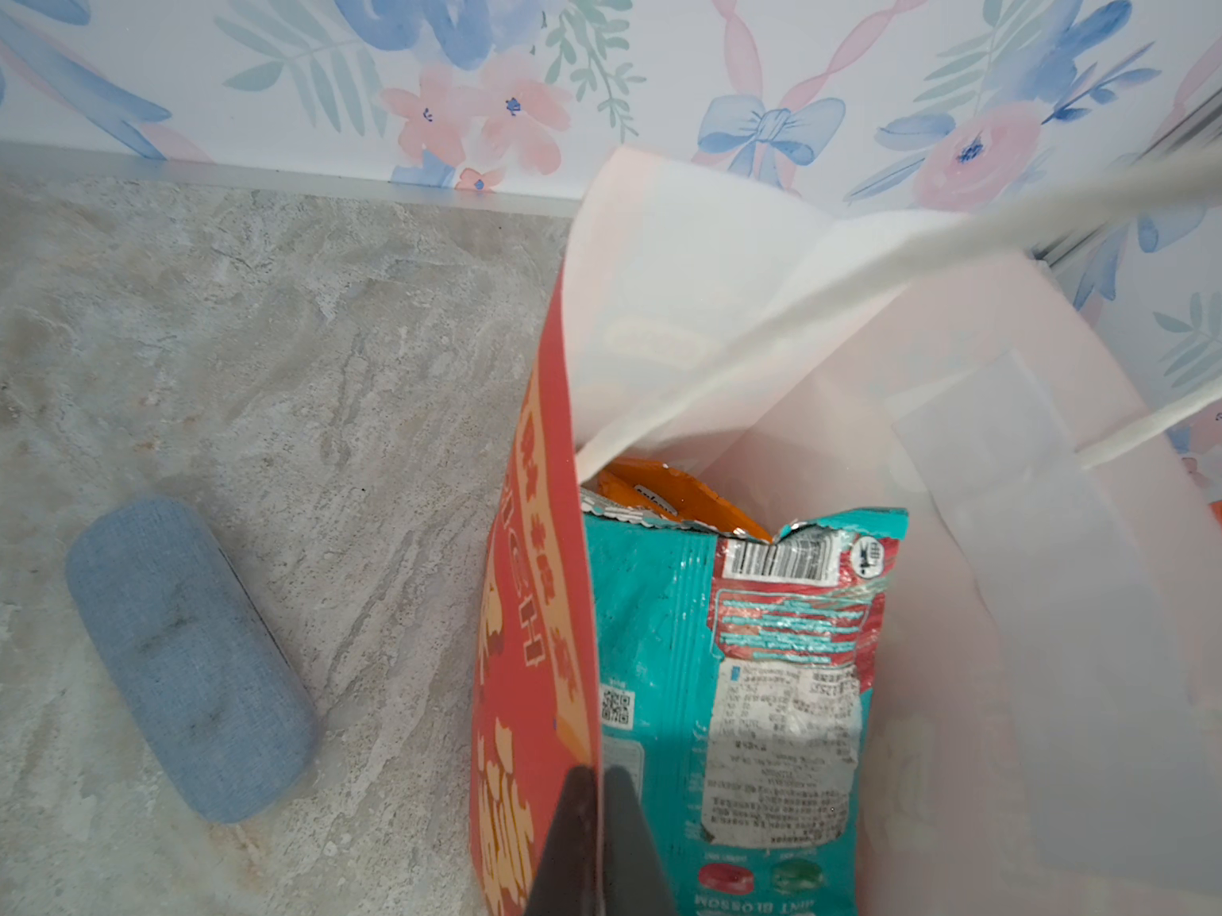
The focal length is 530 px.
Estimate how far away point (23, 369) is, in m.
0.308
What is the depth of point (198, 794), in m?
0.240
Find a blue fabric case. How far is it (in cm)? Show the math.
Pixel: (207, 683)
Opposite edges: (106, 515), (275, 799)
Apparent size = √((275 - 106)² + (799 - 515)²) = 330 px
Real size ≈ 15.7 cm
Distance = focal length × real size / apparent size = 530 × 15.7 / 330 = 25.2 cm
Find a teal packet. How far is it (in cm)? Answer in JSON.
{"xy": [737, 626], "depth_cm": 16.2}
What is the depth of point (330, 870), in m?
0.264
